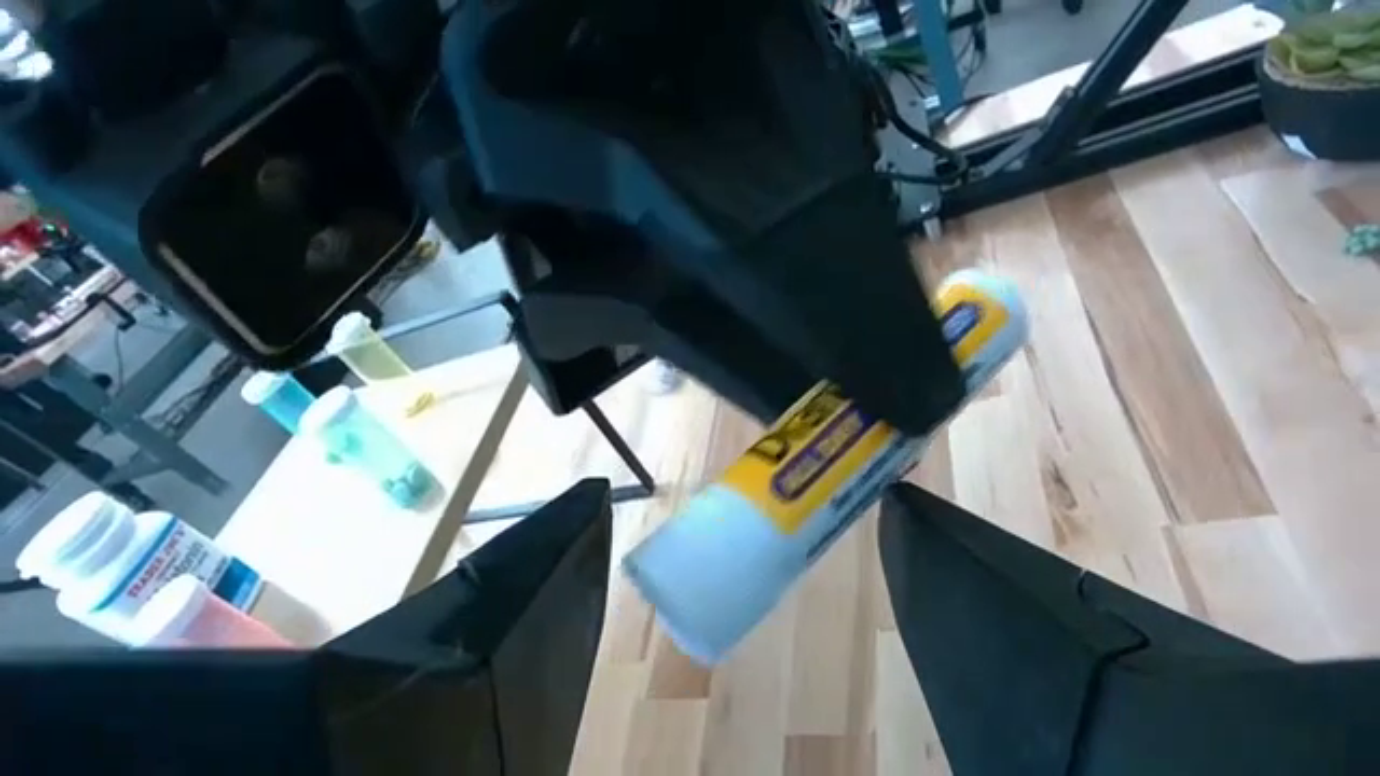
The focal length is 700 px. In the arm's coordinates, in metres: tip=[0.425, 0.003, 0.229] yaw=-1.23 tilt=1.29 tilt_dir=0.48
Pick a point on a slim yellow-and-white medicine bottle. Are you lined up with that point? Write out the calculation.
Slim yellow-and-white medicine bottle: at (820, 466)
Spot straight below the gripper: (758, 515)
Error right in the image ≈ 0.012 m
Error up in the image ≈ 0.000 m
Image right, in the arm's axes = (cos(yaw), sin(yaw)) = (cos(-1.23), sin(-1.23)) = (0.334, -0.942)
Image up, in the arm's axes = (-sin(yaw), cos(yaw)) = (0.942, 0.334)
Move = error right × image right + error up × image up = 0.012 × (0.334, -0.942) + 0.000 × (0.942, 0.334) = (0.004, -0.011) m
New position = tip + move = (0.425, 0.003) + (0.004, -0.011) = (0.429, -0.008) m
Length of the move = √(0.004² + (-0.011)²) = 0.012 m
Lined up (within 0.02 m)? 0.012 < 0.02, so yes
